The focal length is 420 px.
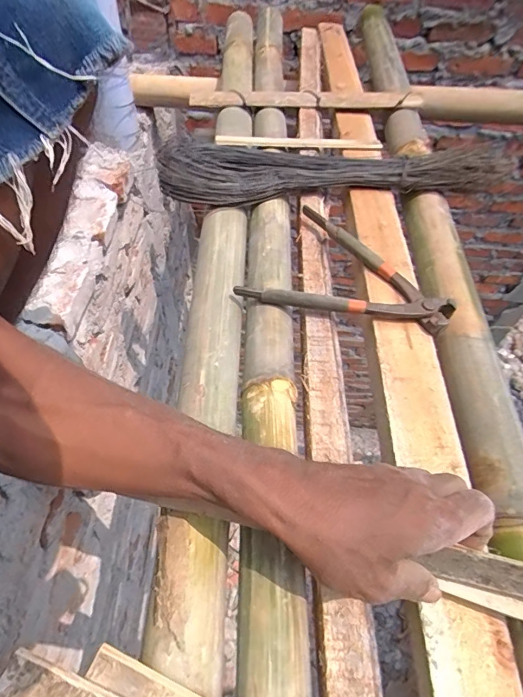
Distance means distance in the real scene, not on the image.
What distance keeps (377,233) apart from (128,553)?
869mm

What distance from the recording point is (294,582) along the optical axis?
0.294 metres

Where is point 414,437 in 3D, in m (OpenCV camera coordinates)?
(0.129, 0.075, 0.355)

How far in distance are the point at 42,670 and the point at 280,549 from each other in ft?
0.521

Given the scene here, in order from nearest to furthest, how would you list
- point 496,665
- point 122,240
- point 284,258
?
point 496,665 → point 284,258 → point 122,240

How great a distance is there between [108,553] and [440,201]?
2.696ft

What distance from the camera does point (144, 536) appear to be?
3.502 feet

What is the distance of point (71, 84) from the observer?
0.741 feet

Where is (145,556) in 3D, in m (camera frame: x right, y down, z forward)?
(-0.299, 0.534, 1.080)

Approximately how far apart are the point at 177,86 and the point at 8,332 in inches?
32.52

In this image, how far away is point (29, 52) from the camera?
202mm

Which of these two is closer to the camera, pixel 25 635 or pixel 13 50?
pixel 13 50

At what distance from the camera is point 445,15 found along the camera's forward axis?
40.12 inches

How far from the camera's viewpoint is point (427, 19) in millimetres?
1034

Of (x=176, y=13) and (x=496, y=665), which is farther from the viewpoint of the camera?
(x=176, y=13)

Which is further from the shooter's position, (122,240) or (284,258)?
(122,240)

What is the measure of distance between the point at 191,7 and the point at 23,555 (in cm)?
113.8

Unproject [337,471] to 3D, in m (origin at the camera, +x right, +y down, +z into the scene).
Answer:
(0.046, 0.075, 0.255)

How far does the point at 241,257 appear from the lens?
0.493 m

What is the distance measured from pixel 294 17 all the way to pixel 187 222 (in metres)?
0.632

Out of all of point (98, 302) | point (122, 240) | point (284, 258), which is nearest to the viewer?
point (284, 258)

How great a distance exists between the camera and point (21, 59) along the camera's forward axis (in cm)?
20.7

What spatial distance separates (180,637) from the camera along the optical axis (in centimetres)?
26.8
